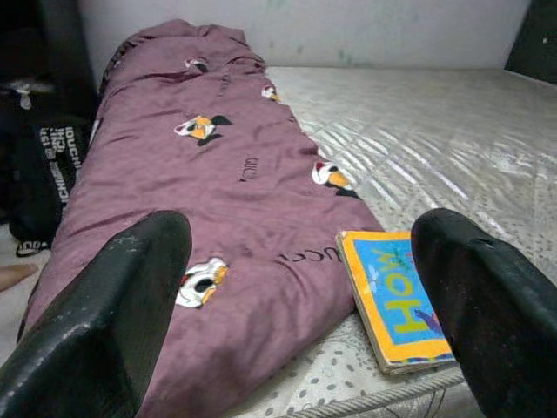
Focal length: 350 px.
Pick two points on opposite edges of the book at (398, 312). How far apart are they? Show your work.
True span ≈ 16.8 cm
Endpoints: (370, 232), (418, 368)
Span in the image = √((418 − 370)² + (368 − 232)²) = 144 px
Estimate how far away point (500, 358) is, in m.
0.066
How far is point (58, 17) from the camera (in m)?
0.983
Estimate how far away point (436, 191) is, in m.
0.657
